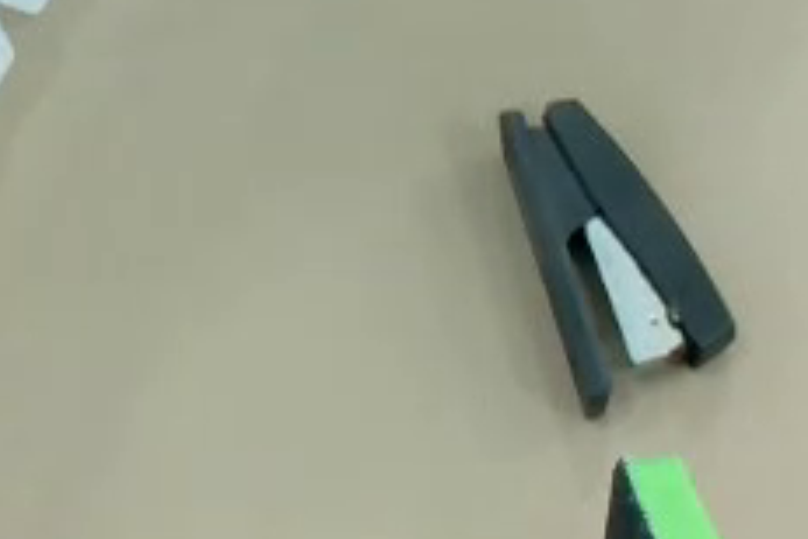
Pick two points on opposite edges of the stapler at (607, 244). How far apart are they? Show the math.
True size ≈ 5.3 cm
Edge pixels: (540, 267), (673, 223)
Apparent size = sqrt((673 - 540)^2 + (267 - 223)^2) = 140 px
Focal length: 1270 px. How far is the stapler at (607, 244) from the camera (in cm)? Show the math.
Distance from the camera = focal length * true size / apparent size = 1270 * 5.3 / 140 = 48.1 cm
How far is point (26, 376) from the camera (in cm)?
52.7
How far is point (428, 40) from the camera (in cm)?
54.8
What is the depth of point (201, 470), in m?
0.487
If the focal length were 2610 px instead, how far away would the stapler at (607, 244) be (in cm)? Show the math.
Distance from the camera = focal length * true size / apparent size = 2610 * 5.3 / 140 = 98.8 cm
